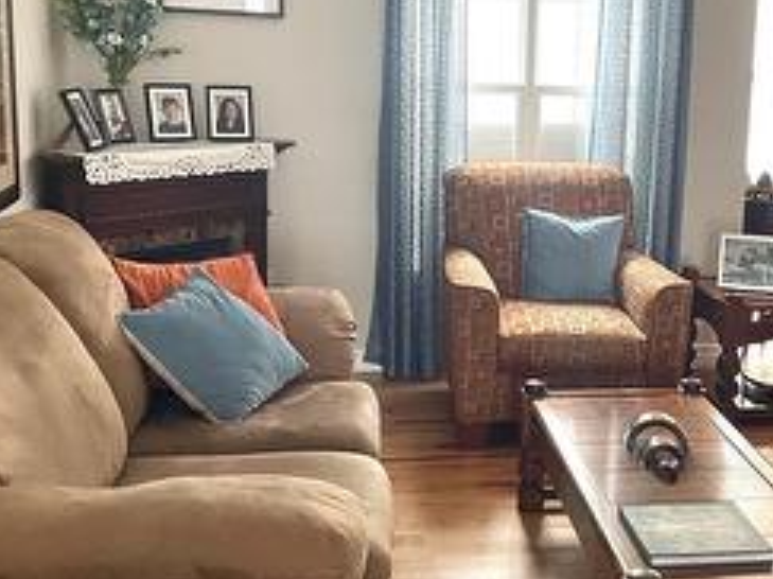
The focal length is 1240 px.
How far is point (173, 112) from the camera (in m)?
4.758
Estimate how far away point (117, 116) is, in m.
4.531
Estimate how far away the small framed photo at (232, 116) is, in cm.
487.5
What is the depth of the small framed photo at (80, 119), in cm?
428.5
